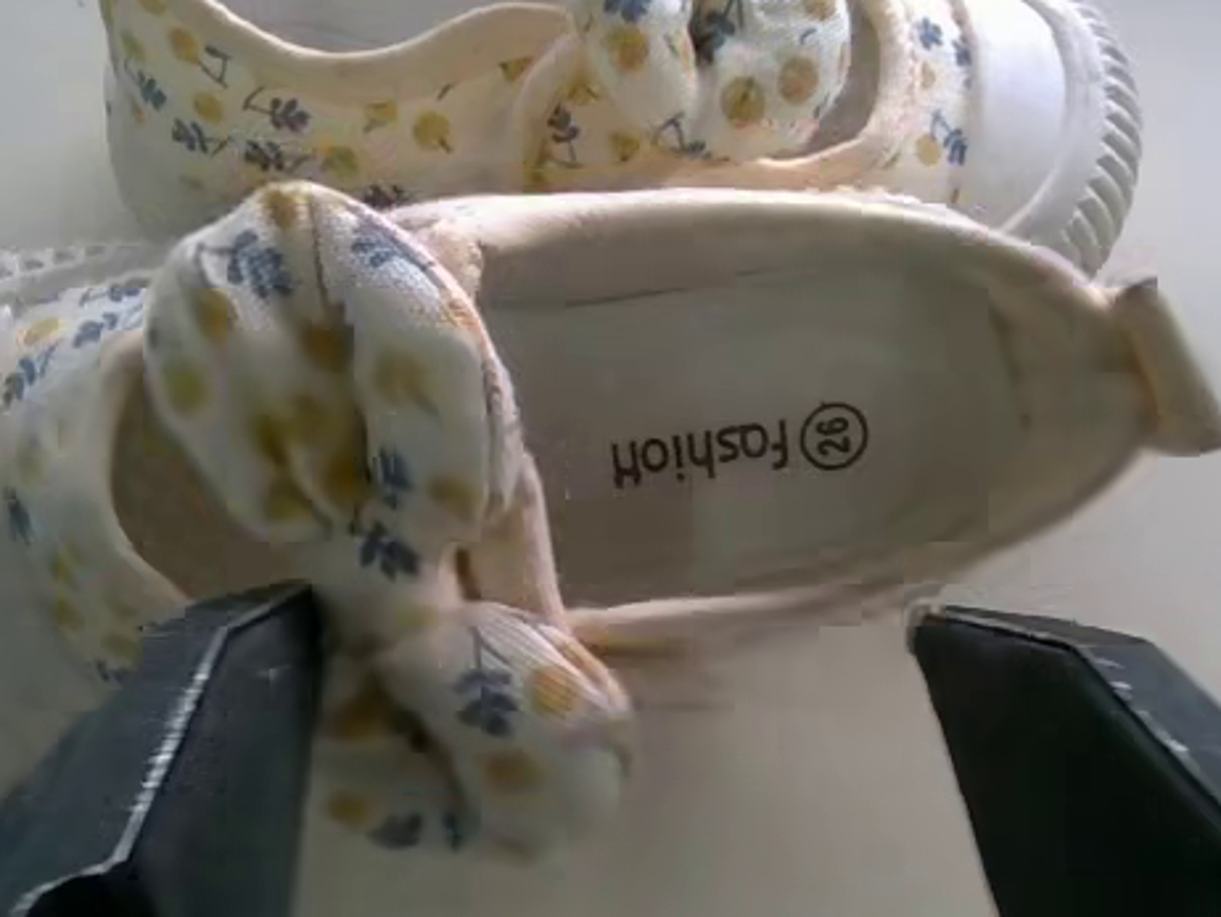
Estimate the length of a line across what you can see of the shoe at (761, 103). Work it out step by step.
True size ≈ 15.4 cm
Endpoints: (109, 76), (1136, 119)
Apparent size = √((1136 - 109)² + (119 - 76)²) = 1028 px
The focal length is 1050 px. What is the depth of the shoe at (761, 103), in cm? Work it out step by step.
Depth = focal length × true size / apparent size = 1050 × 15.4 / 1028 = 15.7 cm
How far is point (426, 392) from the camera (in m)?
0.090
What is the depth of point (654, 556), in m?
0.120
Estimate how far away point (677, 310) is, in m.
0.117
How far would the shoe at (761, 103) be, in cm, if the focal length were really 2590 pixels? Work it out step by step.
Depth = focal length × true size / apparent size = 2590 × 15.4 / 1028 = 38.8 cm
